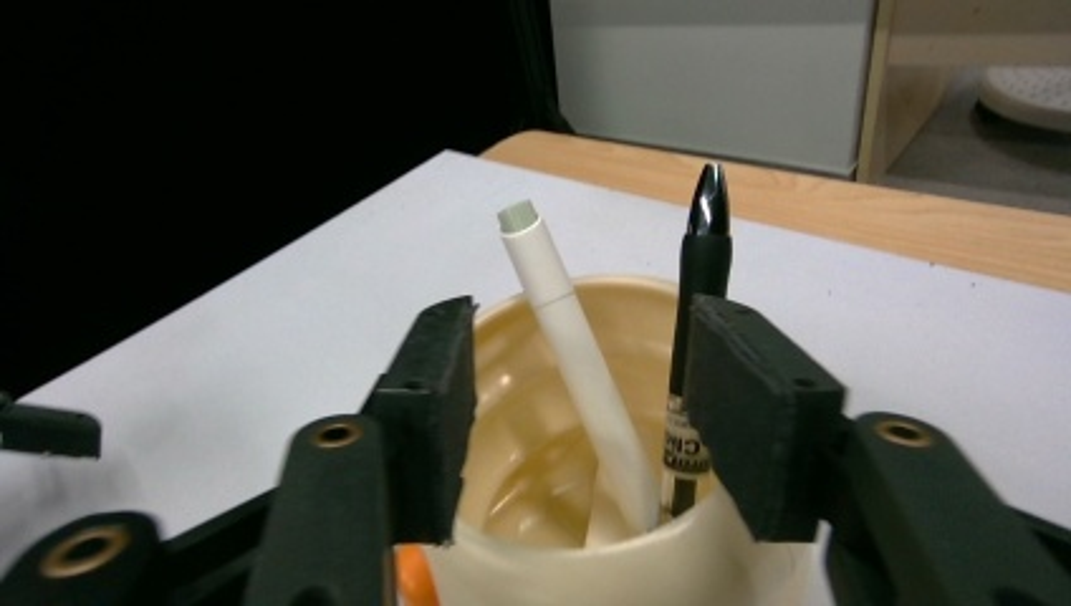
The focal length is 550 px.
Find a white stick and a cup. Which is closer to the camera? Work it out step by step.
White stick: at (526, 236), depth: about 13.7 cm
Cup: at (519, 561), depth: about 9.9 cm
Compare the depths: 9.9 < 13.7
Closer to the camera: cup
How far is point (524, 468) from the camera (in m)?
0.177
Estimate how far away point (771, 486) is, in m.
0.069
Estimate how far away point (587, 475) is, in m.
0.181
